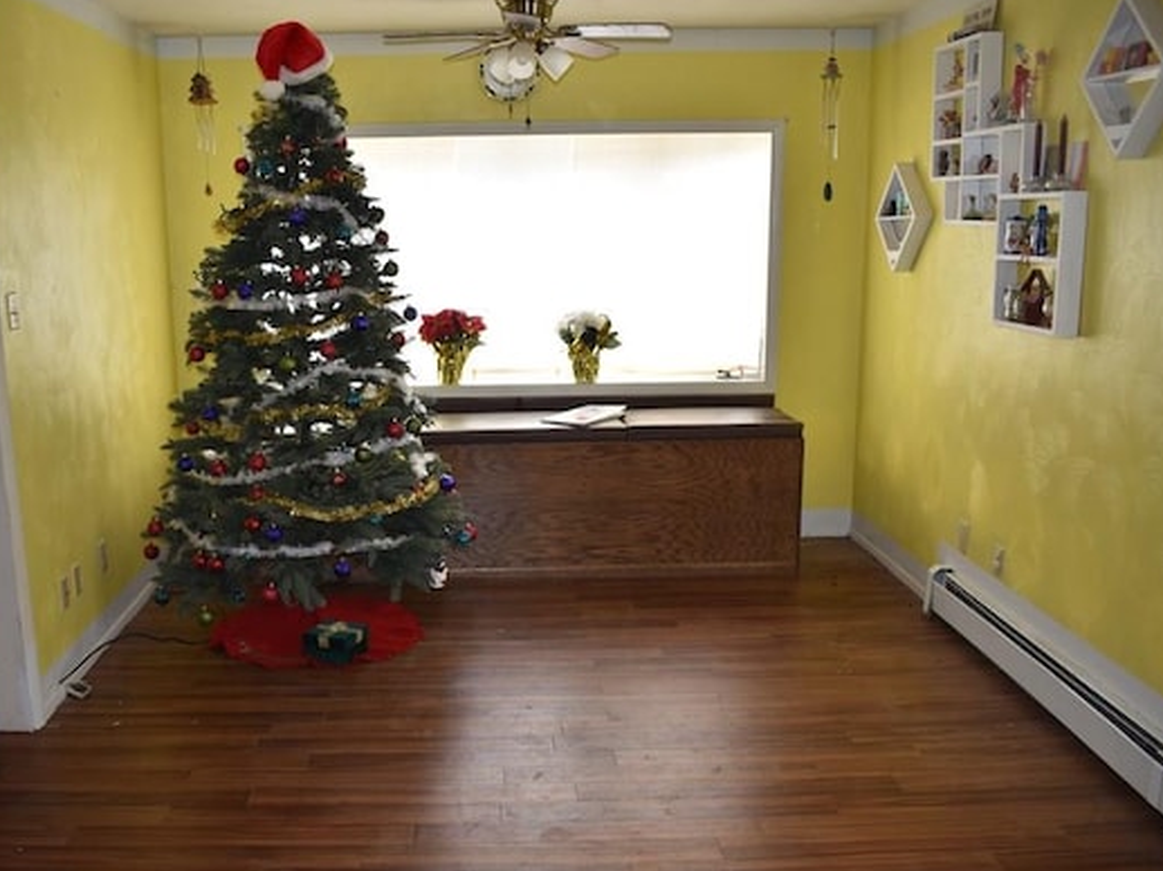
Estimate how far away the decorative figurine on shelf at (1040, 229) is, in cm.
375.4
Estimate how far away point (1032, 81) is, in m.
3.923
